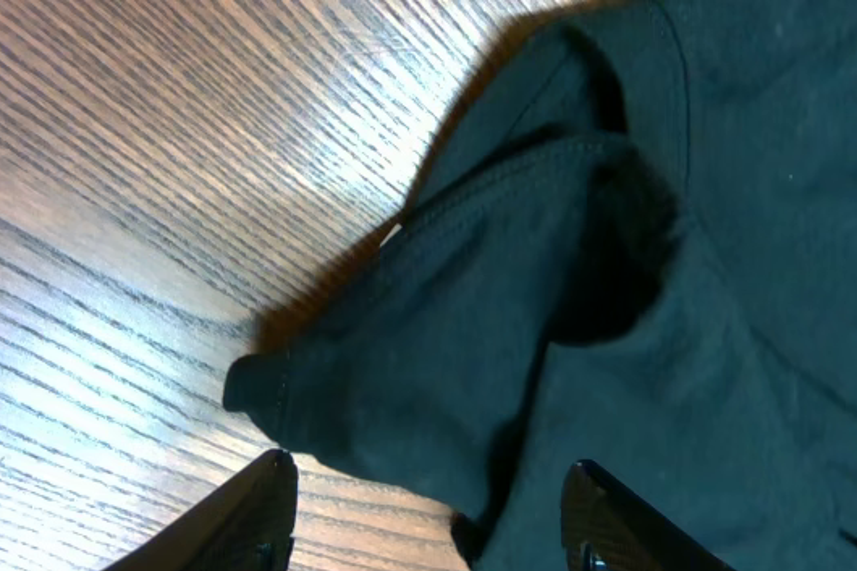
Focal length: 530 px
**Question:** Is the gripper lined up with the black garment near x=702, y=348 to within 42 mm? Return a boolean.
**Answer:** false

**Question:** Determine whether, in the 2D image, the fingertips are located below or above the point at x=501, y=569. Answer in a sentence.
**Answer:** In the 2D image, the fingertips are above the point at x=501, y=569.

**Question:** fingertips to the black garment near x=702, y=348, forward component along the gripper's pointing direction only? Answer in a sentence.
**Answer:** The approach-axis offset between the TCP and the black garment near x=702, y=348 is 7.7 cm.

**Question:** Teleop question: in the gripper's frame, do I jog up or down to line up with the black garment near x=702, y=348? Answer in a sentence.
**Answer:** For pointing at the black garment near x=702, y=348, the required vertical shift in the gripper's frame is down.

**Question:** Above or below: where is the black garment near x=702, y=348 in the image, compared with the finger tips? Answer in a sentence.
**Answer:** The black garment near x=702, y=348 appears above the finger tips in the image.

